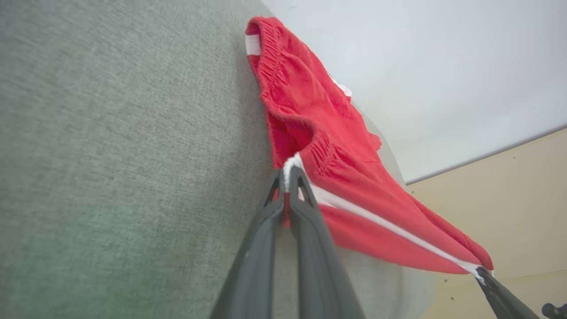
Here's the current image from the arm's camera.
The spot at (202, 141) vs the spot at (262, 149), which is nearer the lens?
The spot at (202, 141)
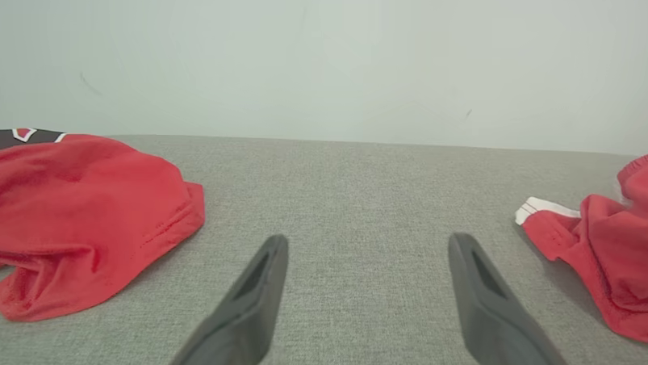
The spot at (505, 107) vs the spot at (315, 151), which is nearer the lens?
The spot at (315, 151)
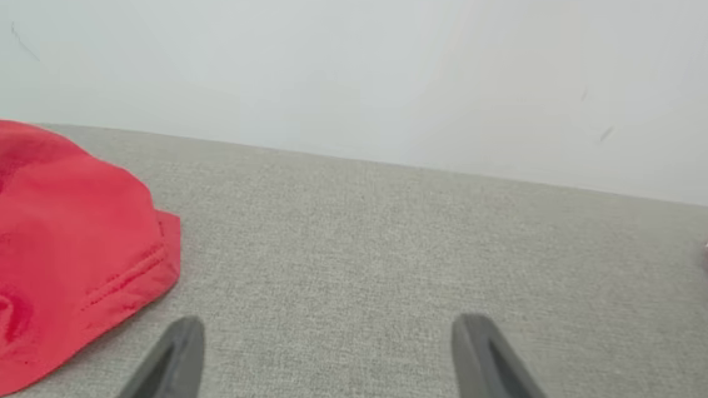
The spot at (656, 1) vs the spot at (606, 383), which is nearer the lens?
The spot at (606, 383)
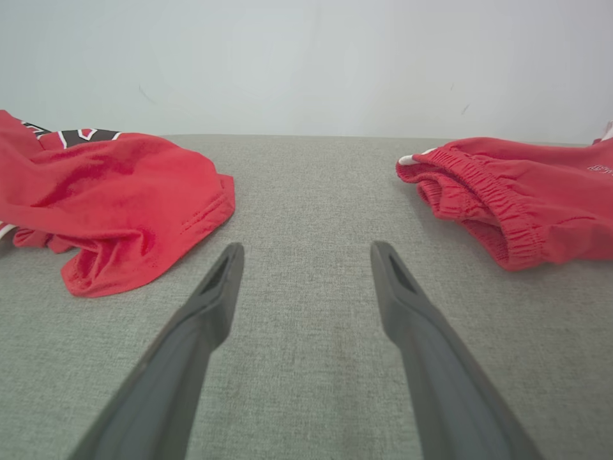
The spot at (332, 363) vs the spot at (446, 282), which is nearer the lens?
The spot at (332, 363)
